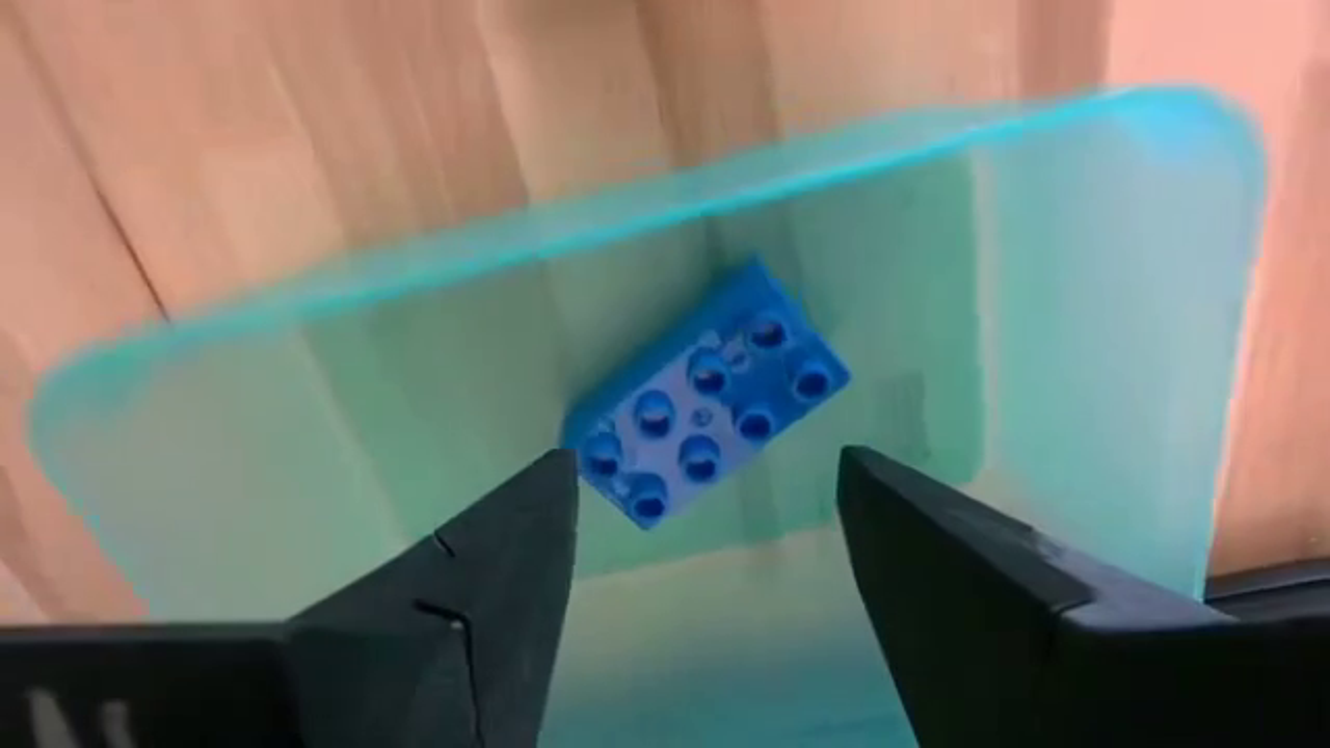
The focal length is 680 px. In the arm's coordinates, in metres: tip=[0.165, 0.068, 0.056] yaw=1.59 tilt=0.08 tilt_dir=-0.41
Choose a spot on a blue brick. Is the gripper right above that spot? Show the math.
Blue brick: pixel (707, 422)
Going straight down, the gripper lands at: (716, 368)
Error right in the image ~ -0.001 m
Error up in the image ~ -0.013 m
Image right, in the arm's axes = (cos(yaw), sin(yaw)) = (cos(1.59), sin(1.59)) = (-0.019, 1.000)
Image up, in the arm's axes = (-sin(yaw), cos(yaw)) = (-1.000, -0.019)
Move = error right * image right + error up * image up = -0.001 * (-0.019, 1.000) + (-0.013) * (-1.000, -0.019) = (0.013, -0.001) m
Target = tip + move = (0.165, 0.068) + (0.013, -0.001) = (0.178, 0.067) m
Length of the move = sqrt(0.013**2 + (-0.001)**2) = 0.013 m
Lined up (within 0.02 m)? 0.013 < 0.02, so yes
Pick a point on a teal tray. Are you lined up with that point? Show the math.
Teal tray: pixel (1081, 335)
Going straight down, the gripper lands at: (716, 368)
Error right in the image ~ 0.096 m
Error up in the image ~ -0.002 m
Image right, in the arm's axes = (cos(yaw), sin(yaw)) = (cos(1.59), sin(1.59)) = (-0.019, 1.000)
Image up, in the arm's axes = (-sin(yaw), cos(yaw)) = (-1.000, -0.019)
Move = error right * image right + error up * image up = 0.096 * (-0.019, 1.000) + (-0.002) * (-1.000, -0.019) = (0.000, 0.096) m
Target = tip + move = (0.165, 0.068) + (0.000, 0.096) = (0.165, 0.164) m
Length of the move = sqrt(0.000**2 + 0.096**2) = 0.096 m
Lined up (within 0.02 m)? 0.096 >= 0.02, so no
